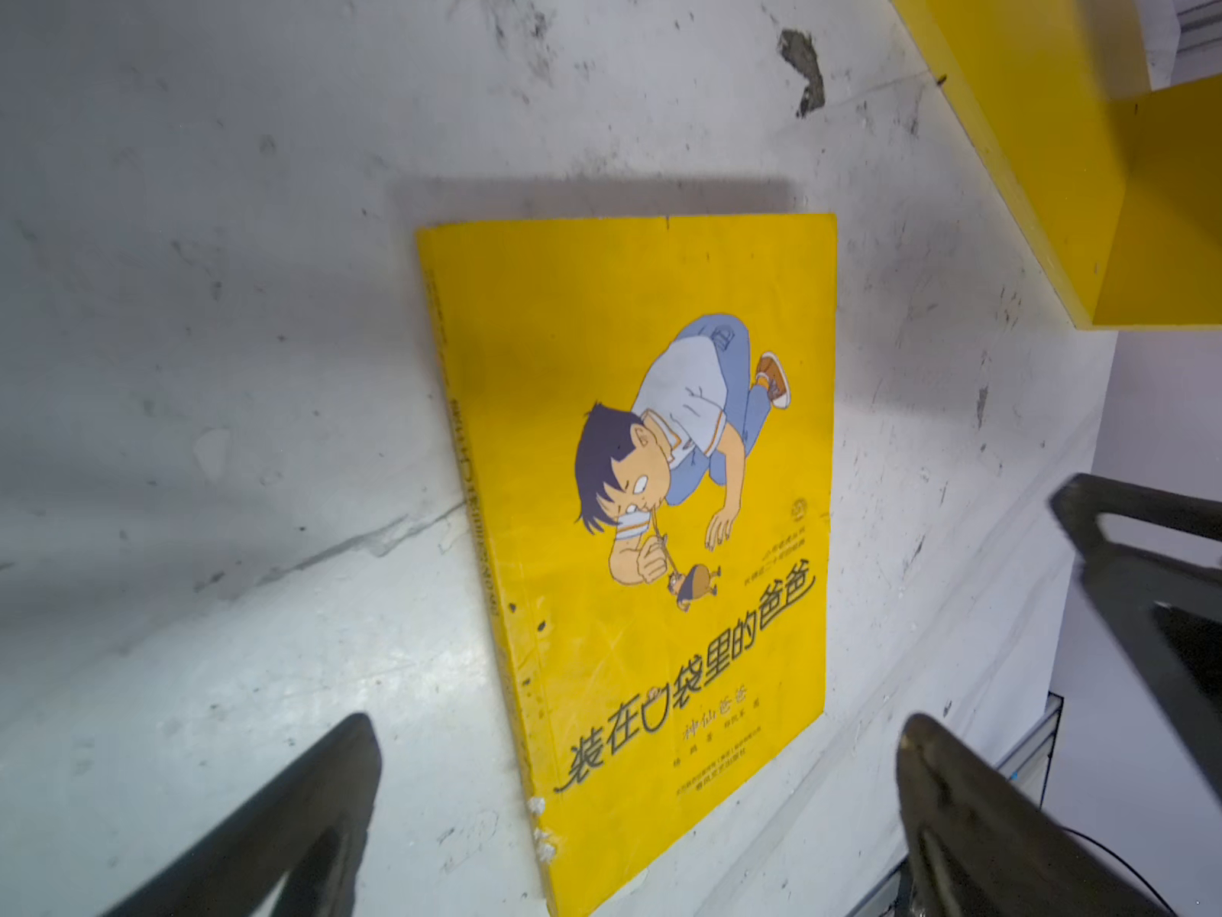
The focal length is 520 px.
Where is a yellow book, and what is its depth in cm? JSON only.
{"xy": [638, 341], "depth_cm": 15.5}
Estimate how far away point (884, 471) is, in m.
0.28
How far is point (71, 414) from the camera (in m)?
0.10
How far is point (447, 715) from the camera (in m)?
0.15
